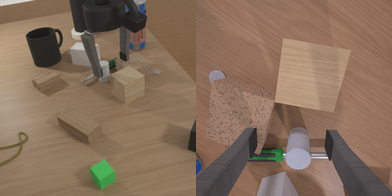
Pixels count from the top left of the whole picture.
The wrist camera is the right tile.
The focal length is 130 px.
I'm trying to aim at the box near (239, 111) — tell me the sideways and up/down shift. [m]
Left by 0.056 m / up by 0.026 m.
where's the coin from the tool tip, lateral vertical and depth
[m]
Left by 0.092 m / up by 0.061 m / forward by 0.040 m.
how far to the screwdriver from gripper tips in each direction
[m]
Left by 0.016 m / down by 0.043 m / forward by 0.025 m.
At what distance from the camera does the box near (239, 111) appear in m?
~0.137 m.
